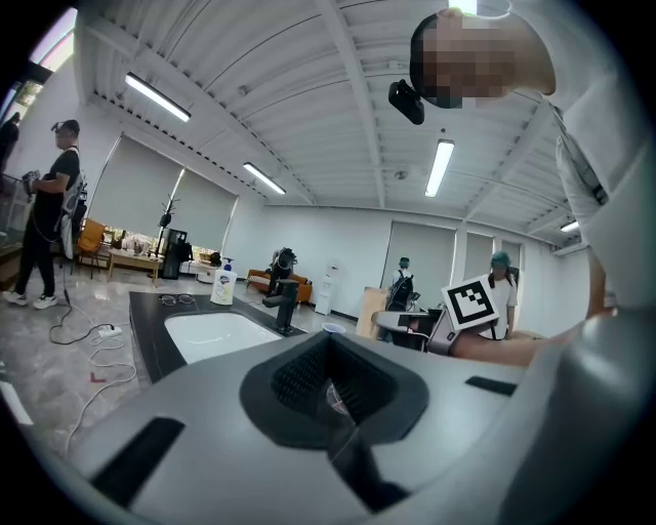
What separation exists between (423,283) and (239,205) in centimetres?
542.7

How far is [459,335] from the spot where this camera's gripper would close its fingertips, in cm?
17.7

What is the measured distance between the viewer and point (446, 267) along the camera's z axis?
3.048 metres

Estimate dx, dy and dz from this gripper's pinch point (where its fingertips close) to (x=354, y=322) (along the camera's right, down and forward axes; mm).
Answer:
(579, 1347, 3184)

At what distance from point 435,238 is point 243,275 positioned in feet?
18.730

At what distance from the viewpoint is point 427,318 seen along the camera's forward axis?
0.666ft

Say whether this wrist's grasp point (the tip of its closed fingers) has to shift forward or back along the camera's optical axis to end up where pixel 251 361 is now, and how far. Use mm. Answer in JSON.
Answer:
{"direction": "back", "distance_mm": 33}

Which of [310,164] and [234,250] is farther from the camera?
[234,250]

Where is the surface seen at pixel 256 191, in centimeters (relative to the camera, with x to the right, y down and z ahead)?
(-229.1, -221.9, 451.8)

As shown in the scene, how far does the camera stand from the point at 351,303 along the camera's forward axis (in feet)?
11.763

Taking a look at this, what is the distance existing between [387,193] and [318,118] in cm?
214.4

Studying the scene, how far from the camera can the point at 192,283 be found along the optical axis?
282.7 centimetres

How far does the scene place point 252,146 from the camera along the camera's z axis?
7.072ft

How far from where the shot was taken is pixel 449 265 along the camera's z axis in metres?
3.028

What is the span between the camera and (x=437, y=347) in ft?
0.571

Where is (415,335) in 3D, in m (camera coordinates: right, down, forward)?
(0.137, 0.119, 0.210)

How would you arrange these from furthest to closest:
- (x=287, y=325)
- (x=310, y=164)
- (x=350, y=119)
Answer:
(x=310, y=164)
(x=350, y=119)
(x=287, y=325)

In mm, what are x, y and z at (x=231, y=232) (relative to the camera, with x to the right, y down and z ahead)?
(-2903, -831, 4191)

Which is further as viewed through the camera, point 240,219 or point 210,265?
point 240,219

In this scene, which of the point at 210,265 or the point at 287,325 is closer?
the point at 287,325

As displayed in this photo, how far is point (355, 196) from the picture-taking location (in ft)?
11.992

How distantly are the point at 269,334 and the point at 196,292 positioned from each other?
10.058 feet

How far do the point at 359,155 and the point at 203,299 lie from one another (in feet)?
9.038

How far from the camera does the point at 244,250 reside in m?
4.723

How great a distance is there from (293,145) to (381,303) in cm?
294.8

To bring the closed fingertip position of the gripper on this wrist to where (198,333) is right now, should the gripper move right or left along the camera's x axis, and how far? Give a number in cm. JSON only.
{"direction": "left", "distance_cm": 38.6}

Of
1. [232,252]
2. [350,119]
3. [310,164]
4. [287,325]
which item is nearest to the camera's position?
[287,325]
